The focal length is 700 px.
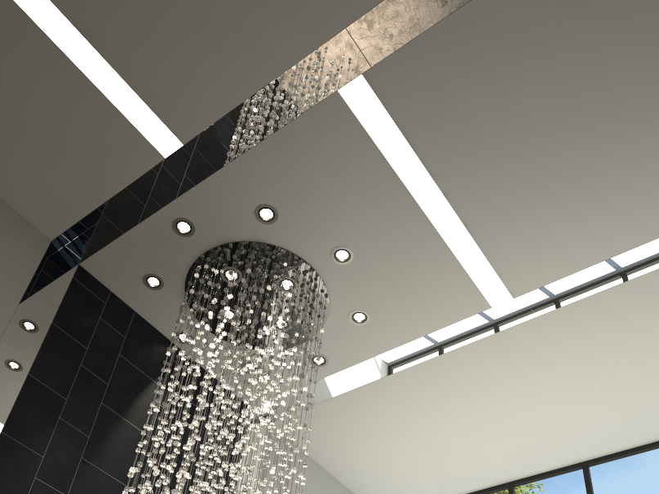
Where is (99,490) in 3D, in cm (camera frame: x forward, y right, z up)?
(527, -182, -189)

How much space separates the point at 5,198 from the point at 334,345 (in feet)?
10.1

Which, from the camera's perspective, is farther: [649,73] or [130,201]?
[130,201]

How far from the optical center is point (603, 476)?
723cm

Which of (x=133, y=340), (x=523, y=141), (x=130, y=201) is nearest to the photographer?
(x=523, y=141)

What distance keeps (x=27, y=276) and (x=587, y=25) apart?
4404 millimetres

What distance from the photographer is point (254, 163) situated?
5.51 meters

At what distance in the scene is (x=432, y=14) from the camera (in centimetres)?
476

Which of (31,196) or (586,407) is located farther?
(586,407)

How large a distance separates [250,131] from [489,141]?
1.69m

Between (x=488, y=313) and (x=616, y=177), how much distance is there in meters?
1.54

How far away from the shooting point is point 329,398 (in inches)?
281

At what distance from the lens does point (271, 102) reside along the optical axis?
520 cm

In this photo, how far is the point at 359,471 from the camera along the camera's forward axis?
795 cm

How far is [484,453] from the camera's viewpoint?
7.53m

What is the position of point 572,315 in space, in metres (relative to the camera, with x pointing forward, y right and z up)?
(6.18, 2.11, -0.60)

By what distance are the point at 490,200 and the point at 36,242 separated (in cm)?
370

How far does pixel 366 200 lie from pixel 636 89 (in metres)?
1.94

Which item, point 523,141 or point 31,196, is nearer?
point 523,141

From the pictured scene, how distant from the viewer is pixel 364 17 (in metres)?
4.81

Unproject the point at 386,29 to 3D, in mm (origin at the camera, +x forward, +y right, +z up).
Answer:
(4842, 357, 1318)

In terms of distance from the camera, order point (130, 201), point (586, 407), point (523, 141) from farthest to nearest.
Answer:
1. point (586, 407)
2. point (130, 201)
3. point (523, 141)

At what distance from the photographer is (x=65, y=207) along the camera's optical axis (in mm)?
5903
